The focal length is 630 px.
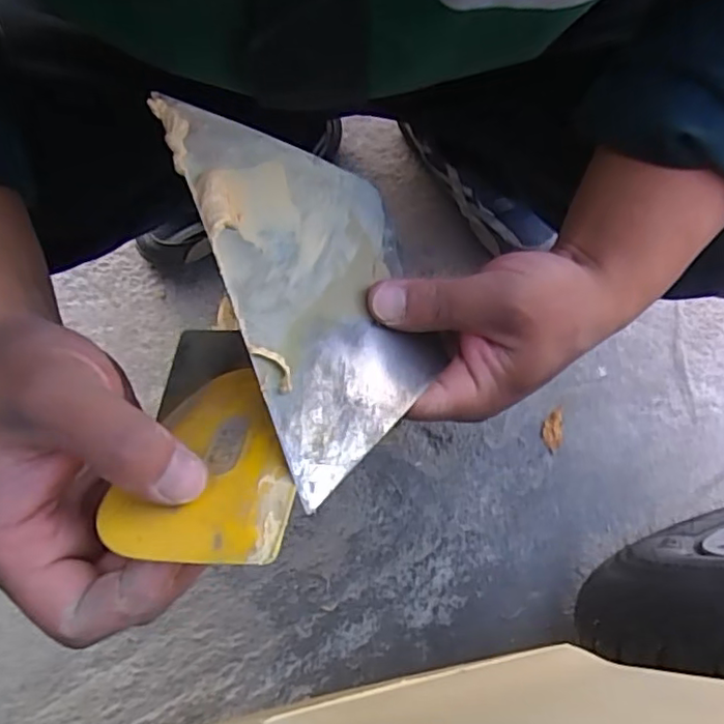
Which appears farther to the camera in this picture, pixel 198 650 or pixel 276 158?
pixel 198 650

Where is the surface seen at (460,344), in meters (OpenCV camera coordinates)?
(0.047, -0.008, 0.302)

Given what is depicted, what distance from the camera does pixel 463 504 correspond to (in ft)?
2.071

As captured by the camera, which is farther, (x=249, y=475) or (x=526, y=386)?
(x=526, y=386)

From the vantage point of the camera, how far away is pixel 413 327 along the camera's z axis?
0.938 feet

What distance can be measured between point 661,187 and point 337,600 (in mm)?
466

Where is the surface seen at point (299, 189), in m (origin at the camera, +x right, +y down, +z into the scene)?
(-0.029, -0.079, 0.291)

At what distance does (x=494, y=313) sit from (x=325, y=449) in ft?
0.323

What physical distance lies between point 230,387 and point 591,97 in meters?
0.271

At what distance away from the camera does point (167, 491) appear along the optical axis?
21.5 centimetres

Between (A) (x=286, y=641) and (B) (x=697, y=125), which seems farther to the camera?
(A) (x=286, y=641)

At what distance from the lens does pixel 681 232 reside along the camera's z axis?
1.012ft

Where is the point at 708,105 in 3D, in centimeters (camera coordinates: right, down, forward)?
(16.2, -12.0, 29.6)

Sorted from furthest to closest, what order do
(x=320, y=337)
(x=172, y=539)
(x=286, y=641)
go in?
1. (x=286, y=641)
2. (x=320, y=337)
3. (x=172, y=539)

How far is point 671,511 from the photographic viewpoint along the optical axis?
0.625m

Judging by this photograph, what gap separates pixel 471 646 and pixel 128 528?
456 millimetres

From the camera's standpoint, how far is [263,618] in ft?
1.977

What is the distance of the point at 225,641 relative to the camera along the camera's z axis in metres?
0.599

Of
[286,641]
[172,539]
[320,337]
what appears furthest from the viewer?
[286,641]

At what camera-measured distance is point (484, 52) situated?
0.301m

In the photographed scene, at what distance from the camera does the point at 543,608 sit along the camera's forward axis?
598 millimetres

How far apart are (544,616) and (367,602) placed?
0.168 meters

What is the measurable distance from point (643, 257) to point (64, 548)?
0.922 feet
